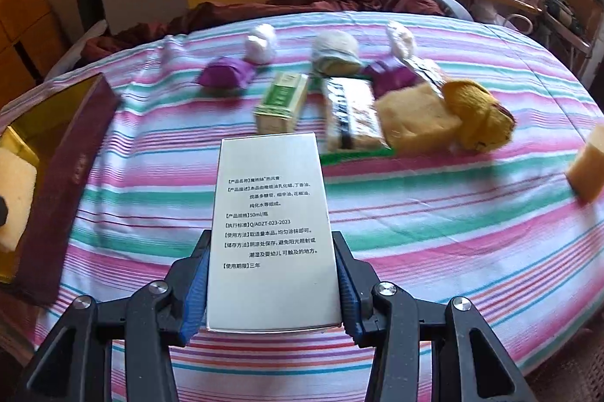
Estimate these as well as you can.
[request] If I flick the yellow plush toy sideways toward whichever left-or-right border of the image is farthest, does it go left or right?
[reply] Left
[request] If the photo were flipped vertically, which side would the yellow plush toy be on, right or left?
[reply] Right
